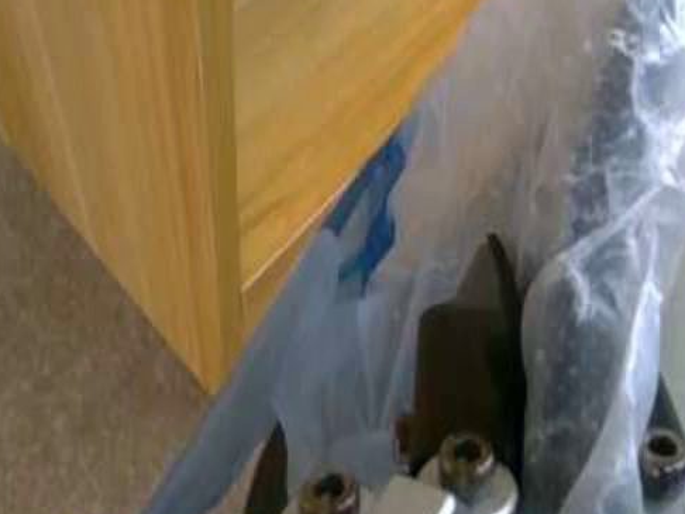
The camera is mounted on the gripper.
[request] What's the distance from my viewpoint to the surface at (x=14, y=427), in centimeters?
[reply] 41.0 cm, roughly.
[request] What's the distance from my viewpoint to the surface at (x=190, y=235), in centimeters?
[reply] Depth: 32.6 cm.
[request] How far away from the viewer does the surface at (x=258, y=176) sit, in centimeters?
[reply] It's 38.8 cm away.
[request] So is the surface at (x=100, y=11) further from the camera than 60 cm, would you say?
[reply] No
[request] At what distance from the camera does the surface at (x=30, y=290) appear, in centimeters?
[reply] Roughly 44.6 cm.
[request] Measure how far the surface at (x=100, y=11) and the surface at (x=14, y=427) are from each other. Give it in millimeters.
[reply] It comes to 211 mm.
